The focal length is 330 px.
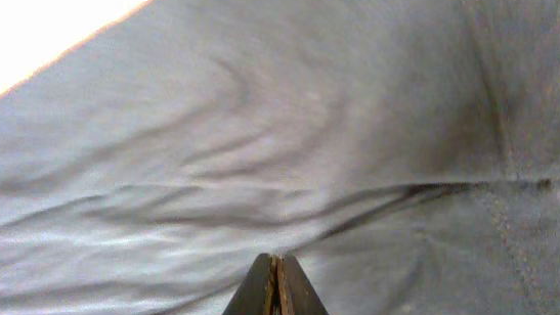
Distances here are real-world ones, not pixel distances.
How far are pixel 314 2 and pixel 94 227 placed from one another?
0.619ft

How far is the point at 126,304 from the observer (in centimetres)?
21.7

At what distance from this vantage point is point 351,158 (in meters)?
0.144

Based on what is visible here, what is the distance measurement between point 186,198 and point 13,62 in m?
0.150

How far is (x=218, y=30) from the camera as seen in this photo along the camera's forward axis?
152 mm

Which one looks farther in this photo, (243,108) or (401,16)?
(243,108)

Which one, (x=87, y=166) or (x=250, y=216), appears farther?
(x=87, y=166)

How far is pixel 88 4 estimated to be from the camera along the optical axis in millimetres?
176

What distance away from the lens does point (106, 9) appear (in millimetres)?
172

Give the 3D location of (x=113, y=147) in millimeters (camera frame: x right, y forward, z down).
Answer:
(-98, 193, -6)

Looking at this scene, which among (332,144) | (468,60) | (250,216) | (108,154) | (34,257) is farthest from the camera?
(34,257)

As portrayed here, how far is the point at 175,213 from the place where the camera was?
18.5cm

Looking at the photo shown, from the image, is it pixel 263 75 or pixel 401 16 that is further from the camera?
pixel 263 75

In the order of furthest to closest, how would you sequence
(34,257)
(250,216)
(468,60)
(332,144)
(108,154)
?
(34,257) > (108,154) > (250,216) > (332,144) > (468,60)

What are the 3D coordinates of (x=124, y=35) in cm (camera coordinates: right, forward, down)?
(-8.2, 17.2, -6.5)

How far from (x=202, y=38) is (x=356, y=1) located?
2.86 inches

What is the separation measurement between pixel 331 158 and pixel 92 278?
18.7 centimetres

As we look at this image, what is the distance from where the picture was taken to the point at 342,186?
14.7 centimetres

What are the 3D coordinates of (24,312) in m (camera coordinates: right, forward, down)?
(-0.207, 0.265, 0.125)

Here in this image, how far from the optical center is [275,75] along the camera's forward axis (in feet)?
0.484

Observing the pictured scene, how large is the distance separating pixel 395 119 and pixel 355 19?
0.043 meters

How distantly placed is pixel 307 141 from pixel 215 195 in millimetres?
58

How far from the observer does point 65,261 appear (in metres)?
0.231
